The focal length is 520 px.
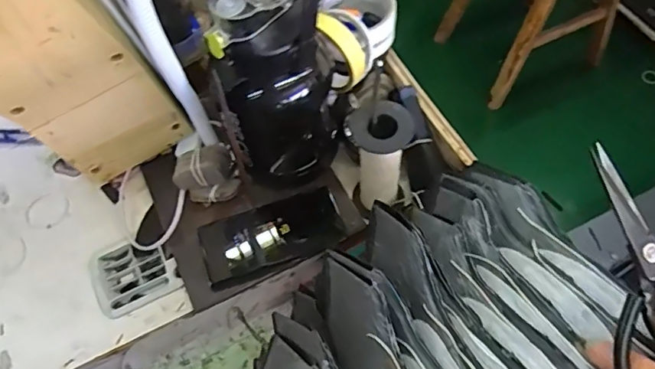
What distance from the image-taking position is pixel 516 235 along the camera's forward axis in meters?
0.445

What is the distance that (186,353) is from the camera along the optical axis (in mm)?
553

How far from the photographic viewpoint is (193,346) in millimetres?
557

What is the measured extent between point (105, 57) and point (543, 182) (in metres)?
1.262

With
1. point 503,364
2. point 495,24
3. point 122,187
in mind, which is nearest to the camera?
point 503,364

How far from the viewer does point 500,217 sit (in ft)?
1.498

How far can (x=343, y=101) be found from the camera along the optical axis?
619 millimetres

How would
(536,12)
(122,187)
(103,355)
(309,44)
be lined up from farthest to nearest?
1. (536,12)
2. (122,187)
3. (103,355)
4. (309,44)

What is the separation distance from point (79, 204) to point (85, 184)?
0.027m

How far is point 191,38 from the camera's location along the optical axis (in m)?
0.564

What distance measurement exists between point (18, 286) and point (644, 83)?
5.927ft

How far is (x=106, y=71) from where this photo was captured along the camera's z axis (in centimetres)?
49.6

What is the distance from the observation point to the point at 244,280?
55.1 centimetres

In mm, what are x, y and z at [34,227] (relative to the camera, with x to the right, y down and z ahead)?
(-345, 51, 609)

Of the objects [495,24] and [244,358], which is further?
[495,24]

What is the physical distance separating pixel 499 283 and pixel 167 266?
361 millimetres

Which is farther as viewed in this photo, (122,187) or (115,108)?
(122,187)

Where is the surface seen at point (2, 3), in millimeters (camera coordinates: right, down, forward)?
(-234, -130, 372)

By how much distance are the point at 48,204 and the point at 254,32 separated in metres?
0.369

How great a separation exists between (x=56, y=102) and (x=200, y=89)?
0.626 ft

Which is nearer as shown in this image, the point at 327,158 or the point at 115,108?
the point at 115,108

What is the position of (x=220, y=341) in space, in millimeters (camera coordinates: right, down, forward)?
(-115, 170, 558)

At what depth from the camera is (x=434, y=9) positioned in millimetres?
1898
